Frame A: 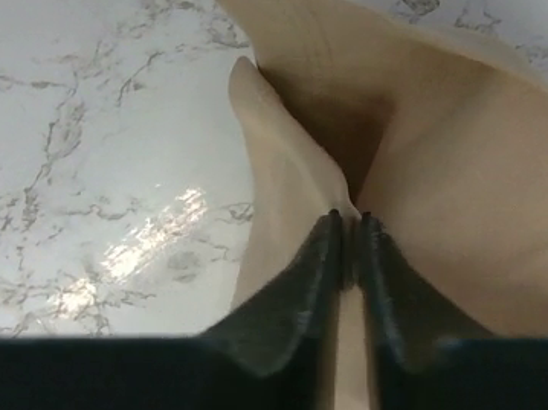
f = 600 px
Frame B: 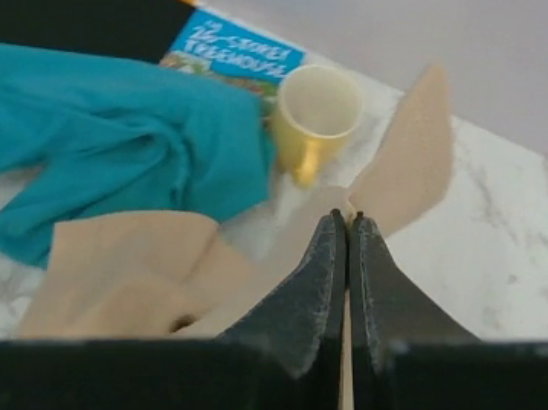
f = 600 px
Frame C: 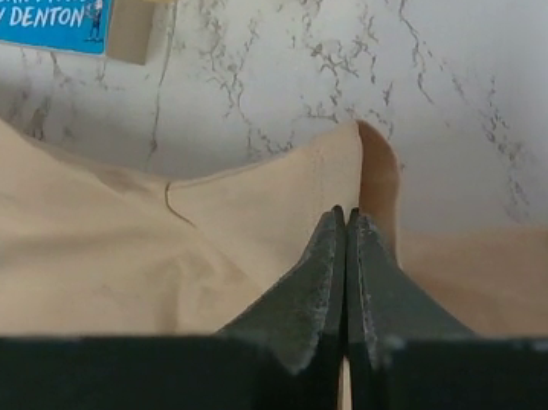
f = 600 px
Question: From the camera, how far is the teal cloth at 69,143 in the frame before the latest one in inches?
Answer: 20.8 inches

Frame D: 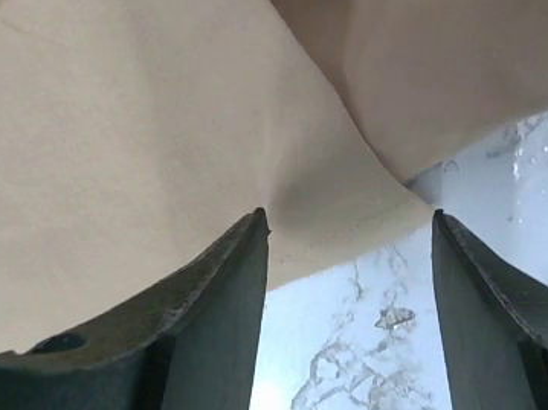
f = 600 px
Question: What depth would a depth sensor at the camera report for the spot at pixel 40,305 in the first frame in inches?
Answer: 9.6 inches

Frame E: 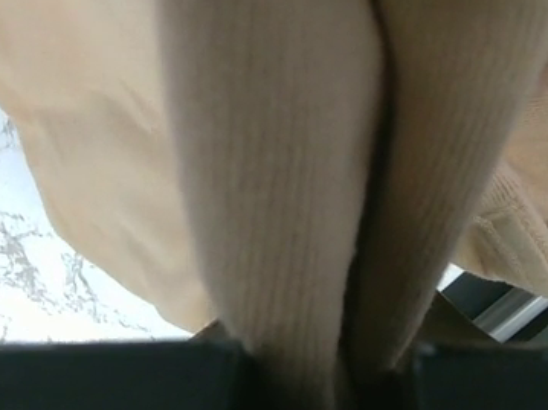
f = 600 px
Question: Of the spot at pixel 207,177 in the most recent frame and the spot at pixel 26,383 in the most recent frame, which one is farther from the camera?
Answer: the spot at pixel 207,177 in the most recent frame

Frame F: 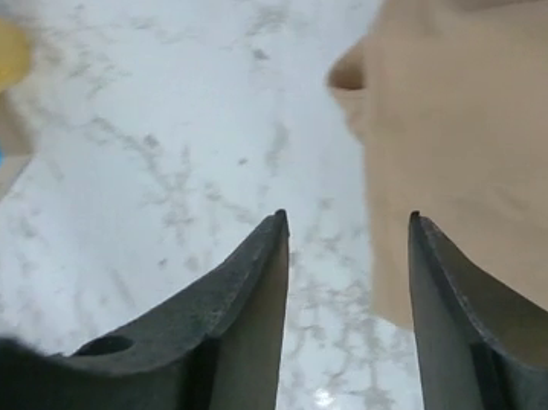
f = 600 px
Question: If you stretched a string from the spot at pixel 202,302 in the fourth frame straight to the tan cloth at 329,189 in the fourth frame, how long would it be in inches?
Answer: 3.1 inches

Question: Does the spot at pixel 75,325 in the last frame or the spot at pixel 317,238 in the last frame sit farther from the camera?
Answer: the spot at pixel 75,325 in the last frame

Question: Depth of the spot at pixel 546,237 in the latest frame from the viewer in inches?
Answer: 10.8 inches

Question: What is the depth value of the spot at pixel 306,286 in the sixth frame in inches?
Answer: 17.2 inches

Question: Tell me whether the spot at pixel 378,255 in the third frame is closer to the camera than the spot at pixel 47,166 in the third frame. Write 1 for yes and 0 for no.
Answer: 1

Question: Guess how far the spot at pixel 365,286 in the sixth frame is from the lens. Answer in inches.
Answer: 16.0 inches

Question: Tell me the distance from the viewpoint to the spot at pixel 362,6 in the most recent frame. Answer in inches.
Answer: 15.2 inches

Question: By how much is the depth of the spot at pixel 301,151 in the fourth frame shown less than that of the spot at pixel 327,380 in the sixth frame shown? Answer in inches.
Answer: 10.8 inches

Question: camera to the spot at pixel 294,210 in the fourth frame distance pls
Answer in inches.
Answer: 6.8 inches

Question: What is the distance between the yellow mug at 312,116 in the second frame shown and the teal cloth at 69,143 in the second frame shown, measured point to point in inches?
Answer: 8.7 inches

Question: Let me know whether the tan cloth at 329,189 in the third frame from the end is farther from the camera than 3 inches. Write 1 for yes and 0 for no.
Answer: 1

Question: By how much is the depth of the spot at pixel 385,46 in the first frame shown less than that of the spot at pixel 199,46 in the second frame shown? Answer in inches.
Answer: 19.0 inches

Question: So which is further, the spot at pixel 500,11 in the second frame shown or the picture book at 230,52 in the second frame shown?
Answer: the picture book at 230,52 in the second frame shown

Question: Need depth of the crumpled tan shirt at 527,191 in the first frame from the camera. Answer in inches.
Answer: 6.6 inches

